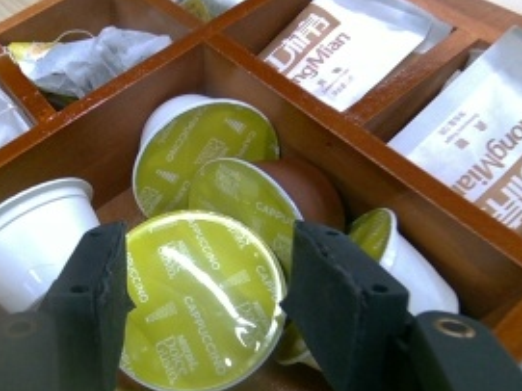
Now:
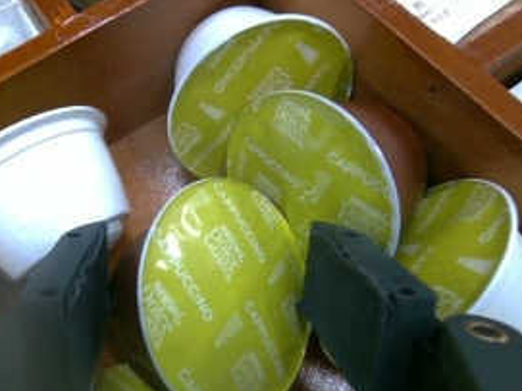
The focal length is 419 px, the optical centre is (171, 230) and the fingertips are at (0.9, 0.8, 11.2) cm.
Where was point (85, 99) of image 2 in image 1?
[70, 173]
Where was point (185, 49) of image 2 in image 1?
[145, 130]
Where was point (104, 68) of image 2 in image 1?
[82, 150]
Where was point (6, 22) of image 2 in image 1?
[5, 122]
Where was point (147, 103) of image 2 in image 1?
[120, 174]
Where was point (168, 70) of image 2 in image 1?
[134, 147]
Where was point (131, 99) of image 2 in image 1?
[108, 172]
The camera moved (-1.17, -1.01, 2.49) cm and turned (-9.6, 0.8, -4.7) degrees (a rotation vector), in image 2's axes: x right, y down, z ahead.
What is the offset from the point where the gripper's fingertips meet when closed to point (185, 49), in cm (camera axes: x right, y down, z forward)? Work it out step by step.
Match in image 1: (145, 130)
Lens distortion: small
Without the rotation = (145, 130) rotated by (9.6, -0.8, 4.7) degrees = (149, 50)
Shift in x = 149 − 185 = -36 px
Pixels from centre = 149 − 171 = -22 px
Depth = (focal length × move right − pixels from centre × move ahead) / shift = (419 × (-1.17) − (-22) × 2.49) / (-36) = (-490.23 − (-54.78)) / (-36) = -435.45 / (-36) = 12.1 cm
Right of the camera = (x − centre x) × depth / focal length = (185 − 171) × 12.1 / 419 = 0.4 cm
Down from the camera = (y − centre y) × depth / focal length = (49 − 230) × 12.1 / 419 = -5.2 cm
Offset = (right, down, depth) − fingertips = (0.4, -5.2, 12.1) − (0.9, 0.8, 11.2) = (-0.5, -6.0, 0.9) cm
Between the fingers? no
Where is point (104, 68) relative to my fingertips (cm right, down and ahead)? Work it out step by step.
Match in image 1: (82, 150)
Lens distortion: small
Without the rotation = (82, 150) rotated by (9.6, -0.8, 4.7) degrees = (81, 66)
Shift in x = 81 − 104 = -23 px
Pixels from centre = 81 − 171 = -90 px
Depth = (focal length × move right − pixels from centre × move ahead) / shift = (419 × (-1.17) − (-90) × 2.49) / (-23) = (-490.23 − (-224.1)) / (-23) = -266.13 / (-23) = 11.6 cm
Right of the camera = (x − centre x) × depth / focal length = (104 − 171) × 11.6 / 419 = -1.9 cm
Down from the camera = (y − centre y) × depth / focal length = (68 − 230) × 11.6 / 419 = -4.5 cm
Offset = (right, down, depth) − fingertips = (-1.9, -4.5, 11.6) − (0.9, 0.8, 11.2) = (-2.8, -5.3, 0.4) cm
Between the fingers? no
